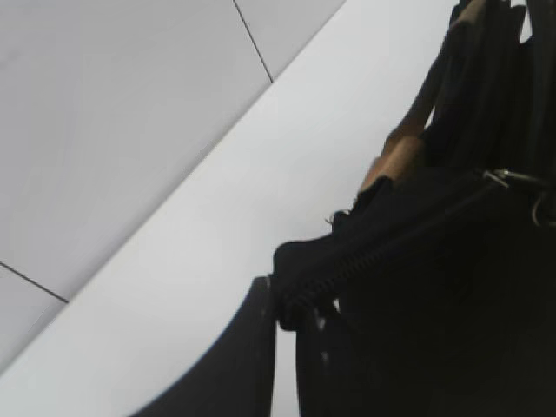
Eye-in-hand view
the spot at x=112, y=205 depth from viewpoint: 51.1 cm
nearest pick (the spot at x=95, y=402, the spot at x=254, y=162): The spot at x=95, y=402
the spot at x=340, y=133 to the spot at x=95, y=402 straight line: 34.9 cm
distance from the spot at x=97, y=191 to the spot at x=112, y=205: 2.6 cm
